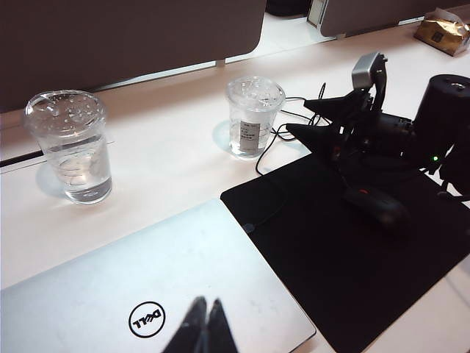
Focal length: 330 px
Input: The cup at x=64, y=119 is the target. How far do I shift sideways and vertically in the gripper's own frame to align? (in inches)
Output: left: 8.1 in and down: 2.2 in
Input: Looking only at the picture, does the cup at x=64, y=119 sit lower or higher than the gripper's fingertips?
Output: higher
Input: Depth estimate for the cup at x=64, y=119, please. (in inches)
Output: around 15.9 in
